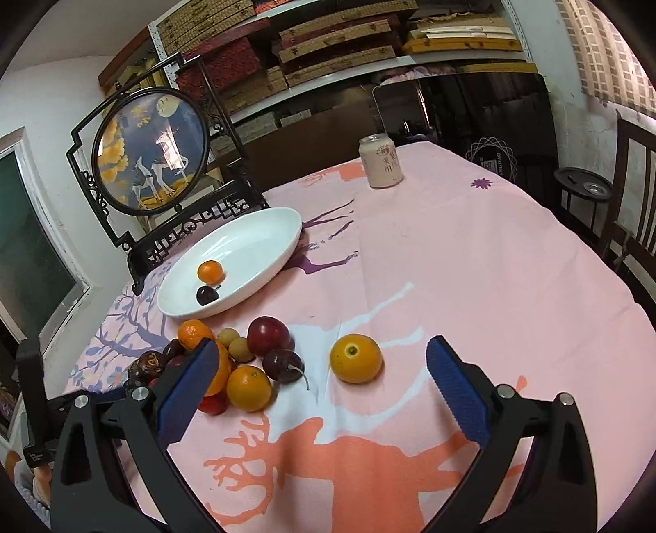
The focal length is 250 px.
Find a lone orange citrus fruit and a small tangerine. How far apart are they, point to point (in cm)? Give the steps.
Lone orange citrus fruit: pixel (356, 358), depth ≈ 15.2 cm
Small tangerine: pixel (210, 272), depth ≈ 33.6 cm
Gap in the image plane ≈ 19.0 cm
Depth gap = 33.6 - 15.2 = 18.4 cm
Distance = √(gap in the image plane² + depth gap²) = √(19.0² + 18.4²) = 26.4 cm
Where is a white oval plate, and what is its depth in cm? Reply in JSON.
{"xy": [263, 242], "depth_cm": 40.7}
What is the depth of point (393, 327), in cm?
19.3
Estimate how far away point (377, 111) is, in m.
0.943
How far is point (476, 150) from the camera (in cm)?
92.5
